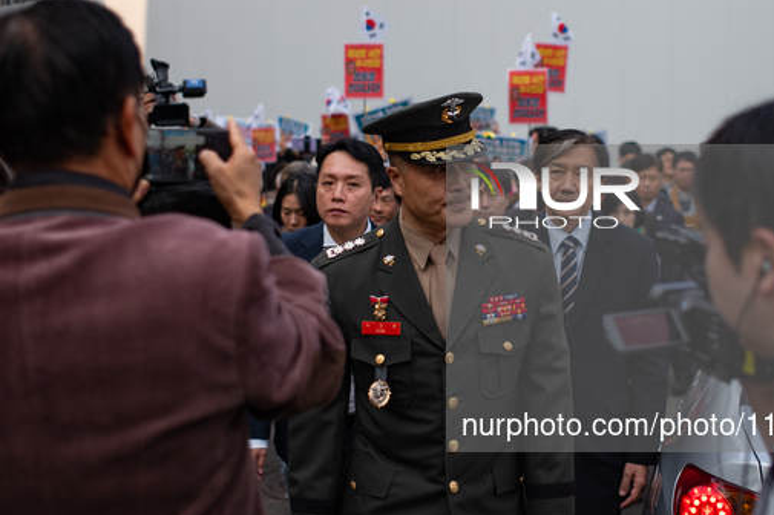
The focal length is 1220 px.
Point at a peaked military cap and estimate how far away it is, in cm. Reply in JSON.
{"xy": [431, 131], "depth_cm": 271.7}
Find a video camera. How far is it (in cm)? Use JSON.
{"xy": [687, 318], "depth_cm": 179.4}
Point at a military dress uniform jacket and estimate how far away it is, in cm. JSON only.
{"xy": [419, 414], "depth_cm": 255.4}
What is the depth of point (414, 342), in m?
2.573
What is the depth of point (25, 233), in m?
1.673
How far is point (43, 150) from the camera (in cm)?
171.9
